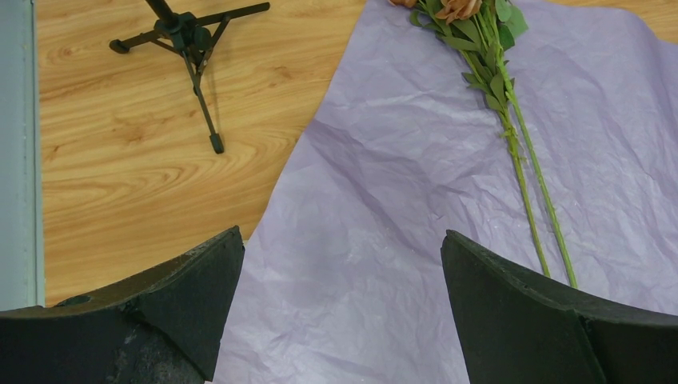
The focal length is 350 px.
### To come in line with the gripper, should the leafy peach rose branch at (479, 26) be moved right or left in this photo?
Left.

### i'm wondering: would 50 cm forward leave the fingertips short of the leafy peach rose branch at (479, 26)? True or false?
False.

